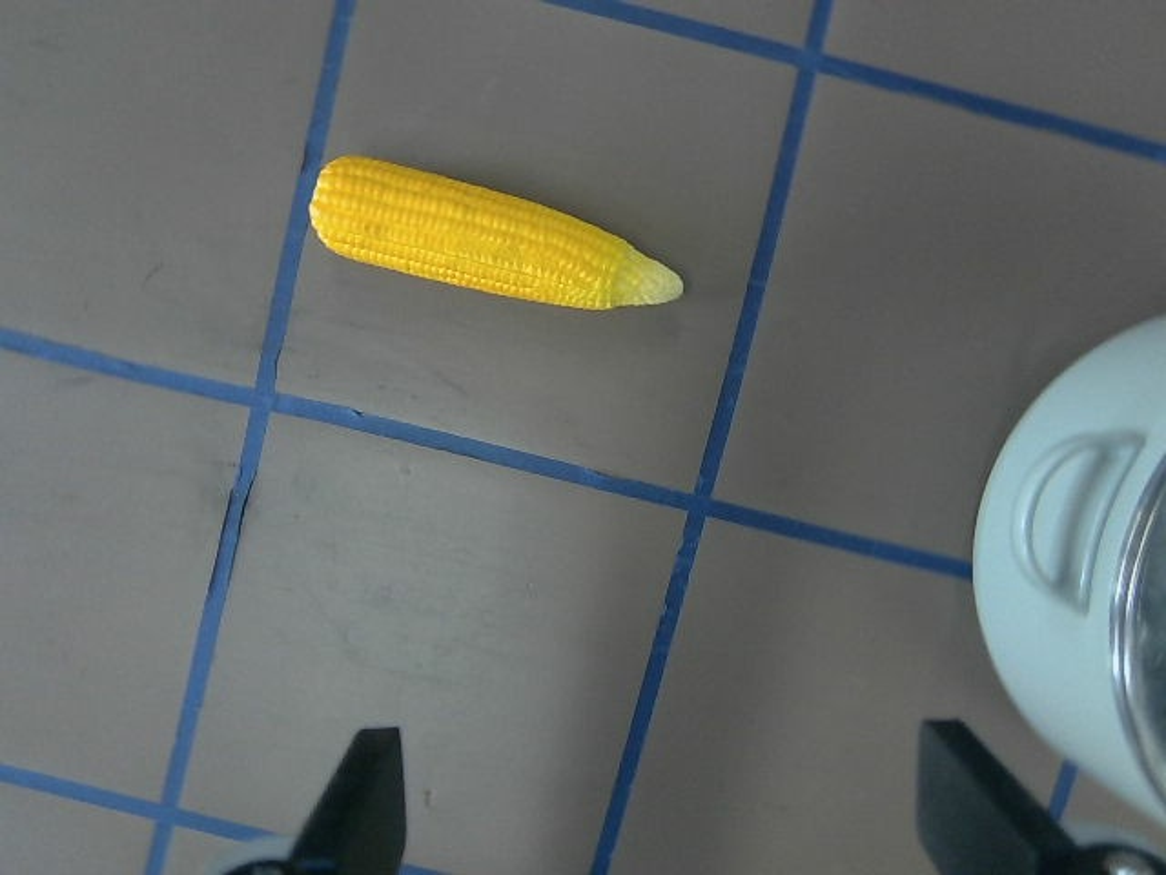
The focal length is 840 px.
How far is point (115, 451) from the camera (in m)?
0.453
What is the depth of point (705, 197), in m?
0.446
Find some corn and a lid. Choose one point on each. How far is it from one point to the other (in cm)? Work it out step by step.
Corn: pixel (383, 214), depth ≈ 39.9 cm
Lid: pixel (1139, 606), depth ≈ 32.8 cm
Difference in the image plane ≈ 35.6 cm
Depth difference = 39.9 - 32.8 = 7.1 cm
Distance = sqrt(difference in the image plane^2 + depth difference^2) = sqrt(35.6^2 + 7.1^2) = 36.3 cm
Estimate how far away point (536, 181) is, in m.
0.445
